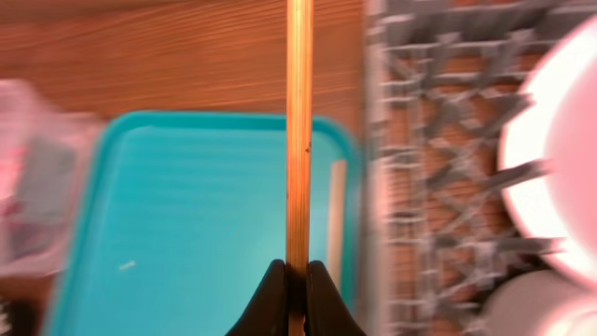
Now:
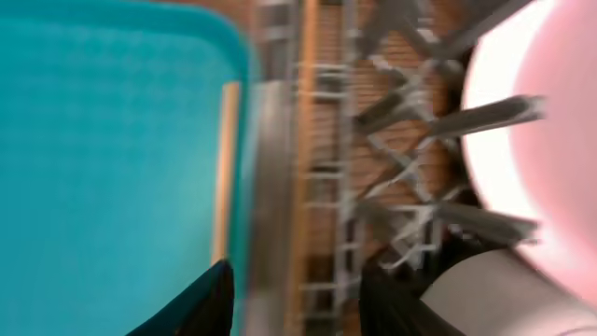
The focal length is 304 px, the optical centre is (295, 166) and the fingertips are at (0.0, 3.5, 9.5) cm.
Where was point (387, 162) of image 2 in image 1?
[451, 211]
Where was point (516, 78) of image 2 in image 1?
[543, 148]
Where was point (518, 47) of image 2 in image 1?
[538, 127]
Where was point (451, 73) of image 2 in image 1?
[489, 147]
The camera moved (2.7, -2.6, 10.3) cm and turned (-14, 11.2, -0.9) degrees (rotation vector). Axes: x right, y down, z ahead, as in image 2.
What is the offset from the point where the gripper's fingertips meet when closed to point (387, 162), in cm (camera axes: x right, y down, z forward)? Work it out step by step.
In image 1: (451, 211)
Lens distortion: small
Without the rotation = (451, 211) rotated by (14, -11.2, 0.9) degrees = (381, 137)
Shift in y = 137 - 162 = -25 px
Pixels from centre = 137 - 166 = -29 px
Depth = (focal length · move down - pixels from centre · move ahead) / shift = (304 · (-2.6) - (-29) · 10.3) / (-25) = (-790.4 - (-298.7)) / (-25) = -491.7 / (-25) = 19.7 cm
Right of the camera = (x - centre x) · depth / focal length = (387 - 295) · 19.7 / 304 = 6.0 cm
Down from the camera = (y - centre y) · depth / focal length = (162 - 166) · 19.7 / 304 = -0.3 cm
Offset = (right, down, depth) - fingertips = (6.0, -0.3, 19.7) - (0.0, 3.5, 9.5) = (6.0, -3.8, 10.2) cm
Between the fingers? no
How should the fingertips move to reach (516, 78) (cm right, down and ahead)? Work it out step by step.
In image 1: (543, 148)
Lens distortion: small
Without the rotation = (543, 148) rotated by (14, -11.2, 0.9) degrees = (465, 81)
Shift in x = 465 - 516 = -51 px
Pixels from centre = 465 - 295 = 170 px
Depth = (focal length · move right - pixels from centre · move ahead) / shift = (304 · 2.7 - 170 · 10.3) / (-51) = (820.8 - 1751) / (-51) = -930.2 / (-51) = 18.2 cm
Right of the camera ≈ 13.4 cm
Down from the camera ≈ -5.3 cm
Offset = (right, down, depth) - fingertips = (13.4, -5.3, 18.2) - (0.0, 3.5, 9.5) = (13.4, -8.8, 8.7) cm
Between the fingers? no
